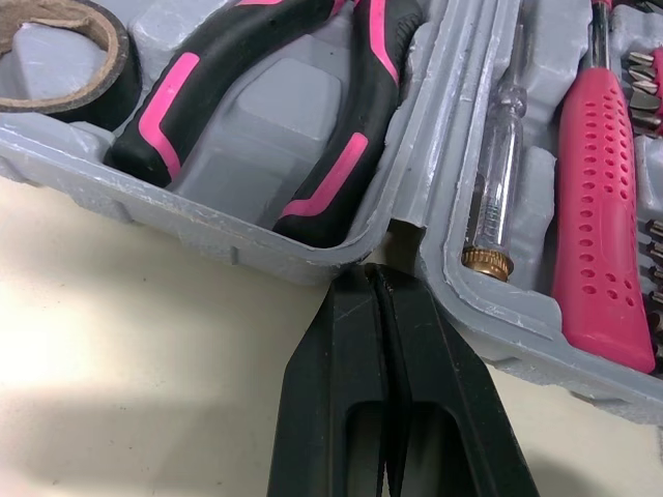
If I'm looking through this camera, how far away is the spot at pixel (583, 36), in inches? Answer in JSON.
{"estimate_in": 5.8}
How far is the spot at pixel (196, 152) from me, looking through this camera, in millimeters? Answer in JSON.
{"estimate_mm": 99}
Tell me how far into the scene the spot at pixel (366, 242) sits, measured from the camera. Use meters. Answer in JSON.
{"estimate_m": 0.081}
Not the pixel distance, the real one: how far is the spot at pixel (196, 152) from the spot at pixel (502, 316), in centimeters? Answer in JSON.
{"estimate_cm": 7.9}
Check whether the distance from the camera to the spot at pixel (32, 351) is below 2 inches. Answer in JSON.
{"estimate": false}
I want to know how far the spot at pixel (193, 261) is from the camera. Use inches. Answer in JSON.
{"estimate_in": 3.6}
